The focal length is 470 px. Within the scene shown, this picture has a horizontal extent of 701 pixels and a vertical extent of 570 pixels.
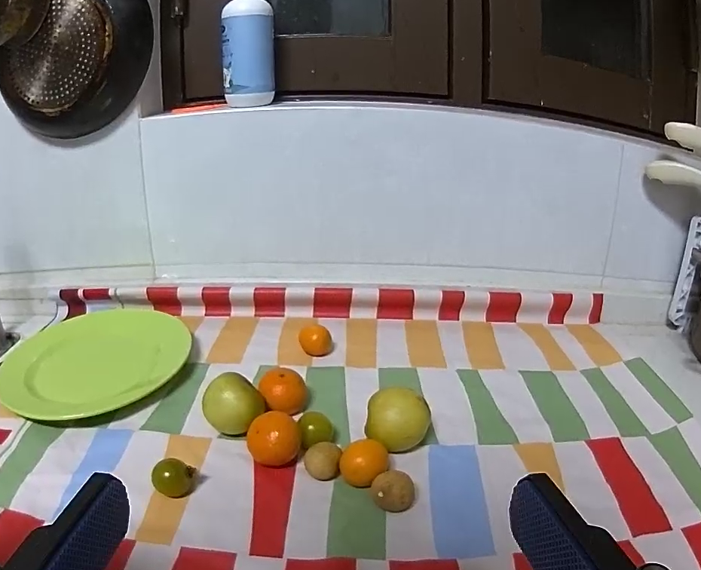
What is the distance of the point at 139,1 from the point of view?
0.415 metres

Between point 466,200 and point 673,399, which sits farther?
point 466,200

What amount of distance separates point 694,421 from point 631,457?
0.304ft

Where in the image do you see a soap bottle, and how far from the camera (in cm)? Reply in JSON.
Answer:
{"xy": [247, 44], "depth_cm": 46.6}

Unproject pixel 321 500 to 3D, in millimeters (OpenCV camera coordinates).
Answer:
(-18, 145, 290)

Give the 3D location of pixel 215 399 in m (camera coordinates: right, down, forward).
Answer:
(-0.104, 0.088, 0.339)

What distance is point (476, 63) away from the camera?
1.742 ft

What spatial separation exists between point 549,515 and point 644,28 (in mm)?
715

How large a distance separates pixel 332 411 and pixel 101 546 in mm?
312

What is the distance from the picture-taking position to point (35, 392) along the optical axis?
373 millimetres

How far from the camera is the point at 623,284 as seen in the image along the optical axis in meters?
0.564

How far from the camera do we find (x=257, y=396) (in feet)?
1.143

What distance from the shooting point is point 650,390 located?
1.307 ft

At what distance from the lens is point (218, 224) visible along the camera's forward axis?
53.8 cm

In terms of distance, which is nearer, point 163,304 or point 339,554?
point 339,554

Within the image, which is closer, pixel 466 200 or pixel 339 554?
pixel 339 554

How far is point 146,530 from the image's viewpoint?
0.250 metres

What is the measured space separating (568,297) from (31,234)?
722 mm

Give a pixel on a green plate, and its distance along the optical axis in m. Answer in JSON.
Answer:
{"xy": [50, 393], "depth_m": 0.378}
